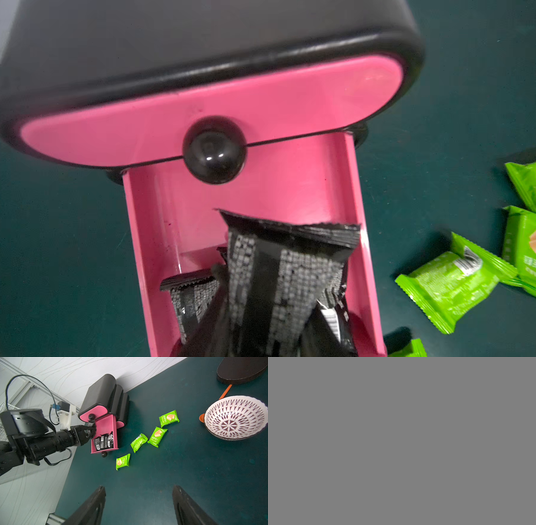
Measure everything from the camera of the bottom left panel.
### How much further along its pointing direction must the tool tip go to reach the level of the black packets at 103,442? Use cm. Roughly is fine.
36

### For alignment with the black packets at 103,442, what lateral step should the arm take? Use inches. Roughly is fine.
left by 7

